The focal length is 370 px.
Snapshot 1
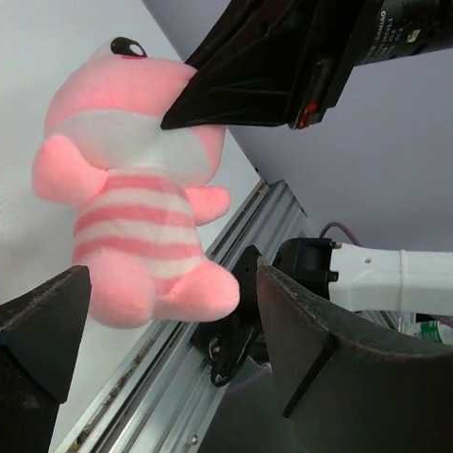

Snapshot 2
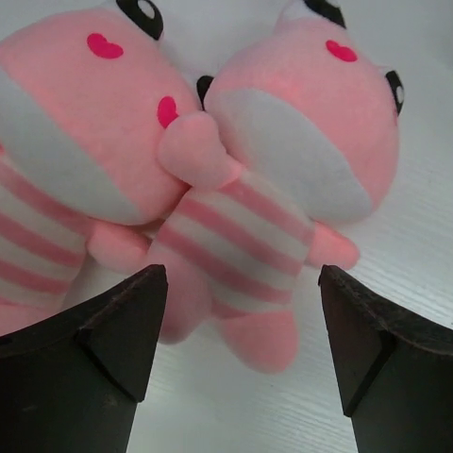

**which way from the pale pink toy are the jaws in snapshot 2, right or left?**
left

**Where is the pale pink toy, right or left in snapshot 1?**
left

